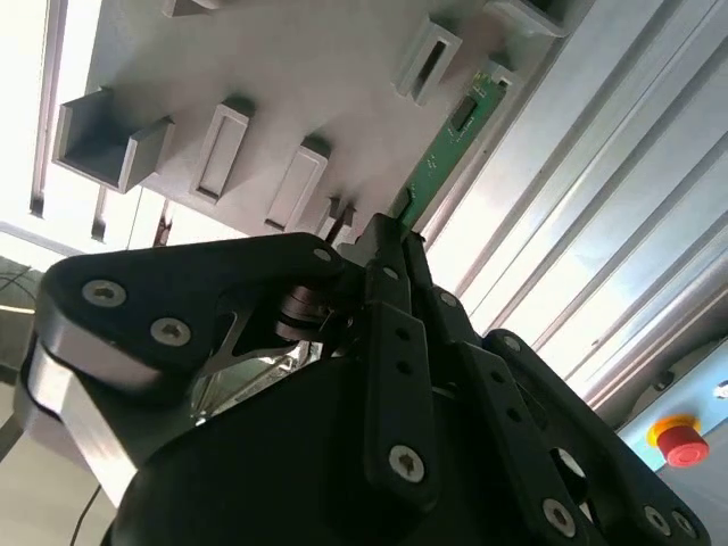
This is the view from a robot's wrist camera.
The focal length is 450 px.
Report the point-to-point distance between the spot at [589, 484] and the red button seen at [680, 441]. Answer in a sentence.
The real-world distance between the spot at [589, 484] and the red button seen at [680, 441] is approximately 287 mm.
What distance is the spot at [725, 378] from the camera at? Answer in a sentence.
The camera depth at the spot at [725, 378] is 300 mm.
is the red button seen at [680, 441] nearer to camera compared to the spot at [416, 212]
Nope
What distance is the spot at [278, 89] from the camera at? Answer in a sentence.
The spot at [278, 89] appears at a camera distance of 241 mm.
Work out how much farther the spot at [595, 81] lies from the camera than the spot at [56, 274] does. Answer in a sentence.
How much farther the spot at [595, 81] is than the spot at [56, 274] from the camera: 167 mm.
